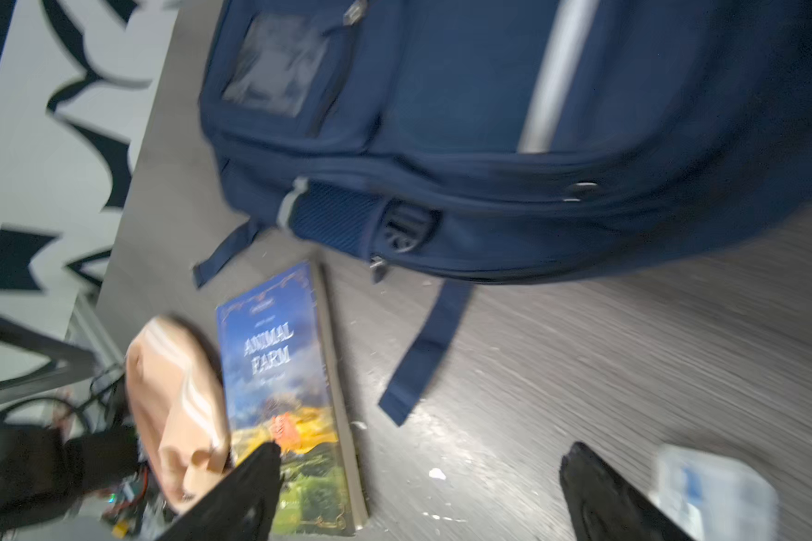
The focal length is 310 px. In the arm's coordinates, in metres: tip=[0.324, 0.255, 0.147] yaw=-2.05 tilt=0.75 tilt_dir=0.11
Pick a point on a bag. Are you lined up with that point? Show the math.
Bag: pixel (469, 141)
Spot straight below the gripper: (512, 384)
Error right in the image ≈ 0.001 m
Error up in the image ≈ 0.123 m
Image right, in the arm's axes = (cos(yaw), sin(yaw)) = (cos(-2.05), sin(-2.05)) = (-0.461, -0.887)
Image up, in the arm's axes = (-sin(yaw), cos(yaw)) = (0.887, -0.461)
Move = error right · image right + error up · image up = 0.001 · (-0.461, -0.887) + 0.123 · (0.887, -0.461) = (0.109, -0.058) m
Goal = tip + move = (0.324, 0.255) + (0.109, -0.058) = (0.433, 0.197) m
Length of the move = √(0.109² + (-0.058)²) = 0.123 m
Lined up (within 0.02 m)? 0.123 ≥ 0.02, so no
